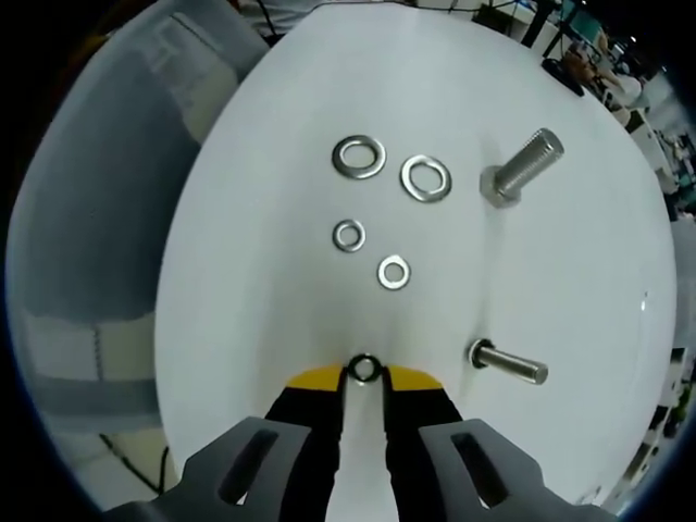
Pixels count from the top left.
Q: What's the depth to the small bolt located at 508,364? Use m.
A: About 0.084 m from the camera.
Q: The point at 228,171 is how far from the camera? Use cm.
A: Close to 14.1 cm.
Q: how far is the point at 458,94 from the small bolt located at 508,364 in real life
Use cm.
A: It comes to 21.7 cm.
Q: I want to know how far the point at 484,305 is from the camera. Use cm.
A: It's 12.5 cm away.
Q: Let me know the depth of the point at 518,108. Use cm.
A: Roughly 15.3 cm.
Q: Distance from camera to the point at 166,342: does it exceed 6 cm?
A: yes
